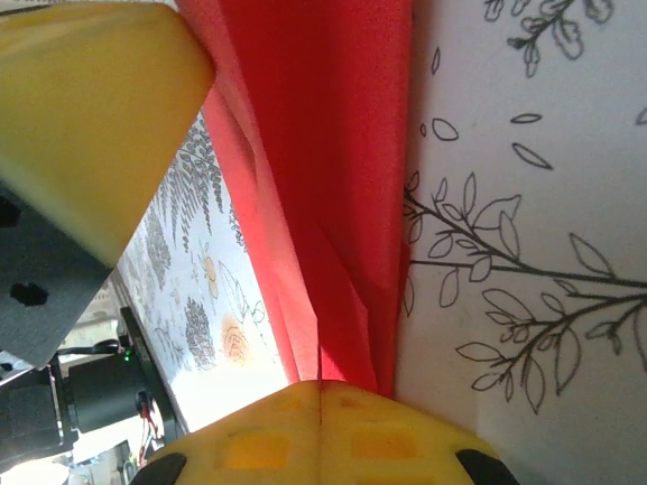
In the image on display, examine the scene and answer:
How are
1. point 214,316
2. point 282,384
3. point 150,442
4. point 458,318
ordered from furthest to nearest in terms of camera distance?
point 150,442 > point 214,316 > point 282,384 > point 458,318

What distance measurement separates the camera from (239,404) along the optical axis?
17.8 centimetres

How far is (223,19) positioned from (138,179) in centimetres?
2.9

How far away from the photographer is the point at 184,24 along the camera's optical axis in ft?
0.242

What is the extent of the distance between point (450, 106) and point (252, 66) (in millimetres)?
33

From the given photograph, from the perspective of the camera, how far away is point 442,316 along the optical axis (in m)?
0.070

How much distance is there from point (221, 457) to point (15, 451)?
366 mm

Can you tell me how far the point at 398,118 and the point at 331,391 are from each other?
51 millimetres

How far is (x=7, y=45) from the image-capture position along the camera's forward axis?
62 millimetres

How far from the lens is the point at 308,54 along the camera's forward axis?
0.230 feet

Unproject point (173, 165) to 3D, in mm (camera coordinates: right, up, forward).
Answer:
(-70, 36, 201)

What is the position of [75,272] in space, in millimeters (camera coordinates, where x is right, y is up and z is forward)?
(-42, -5, 73)

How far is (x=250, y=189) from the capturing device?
11.0 centimetres

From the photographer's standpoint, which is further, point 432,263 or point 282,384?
point 282,384

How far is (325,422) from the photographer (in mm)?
72

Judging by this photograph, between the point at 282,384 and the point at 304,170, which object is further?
the point at 282,384

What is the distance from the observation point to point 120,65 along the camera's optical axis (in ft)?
0.215

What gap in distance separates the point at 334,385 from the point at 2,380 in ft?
0.246

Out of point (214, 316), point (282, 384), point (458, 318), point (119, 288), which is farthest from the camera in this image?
point (119, 288)

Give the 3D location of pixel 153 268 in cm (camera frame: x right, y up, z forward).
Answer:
(-11.8, -1.8, 30.1)

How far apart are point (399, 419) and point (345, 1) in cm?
6.6

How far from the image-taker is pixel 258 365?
0.491 ft

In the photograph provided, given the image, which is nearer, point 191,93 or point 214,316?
point 191,93
